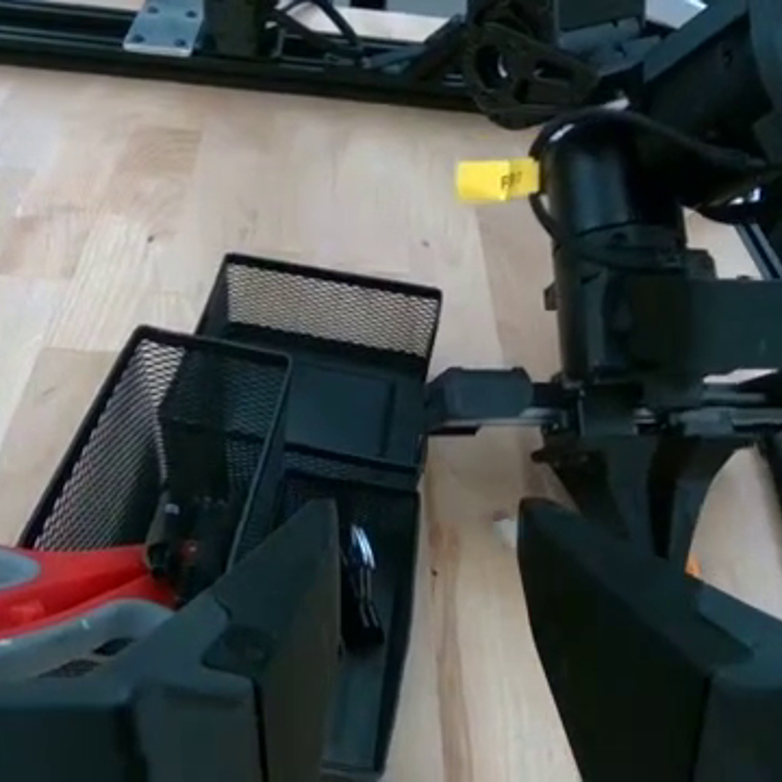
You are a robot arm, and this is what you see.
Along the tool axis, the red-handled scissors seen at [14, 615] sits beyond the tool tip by 20 mm.
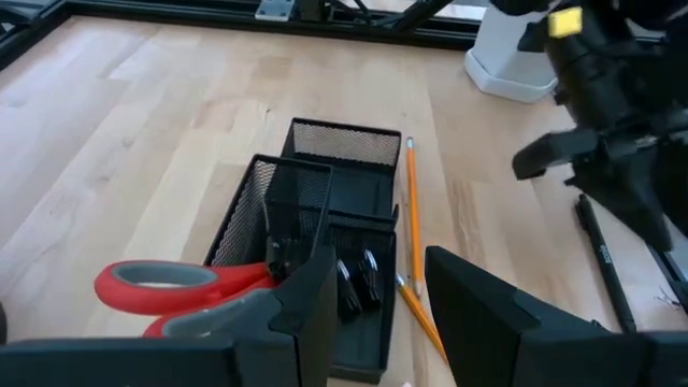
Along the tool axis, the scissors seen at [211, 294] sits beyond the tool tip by 28 mm.
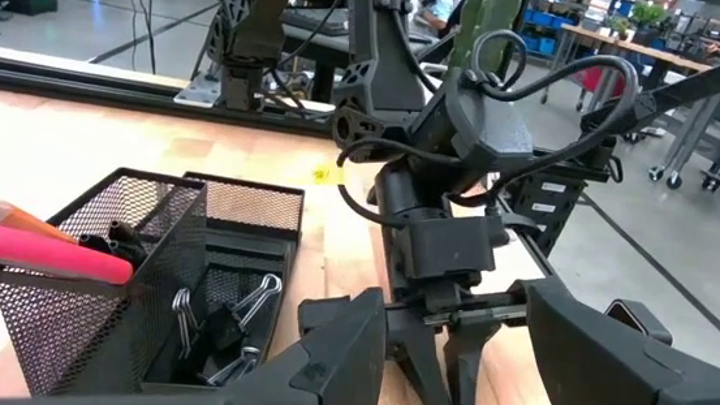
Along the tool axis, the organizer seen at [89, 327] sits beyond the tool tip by 58 mm.
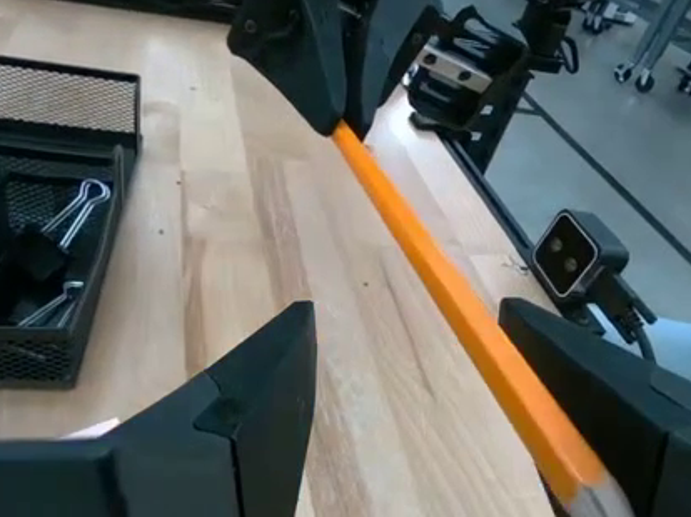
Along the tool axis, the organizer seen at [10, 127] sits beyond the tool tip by 254 mm.
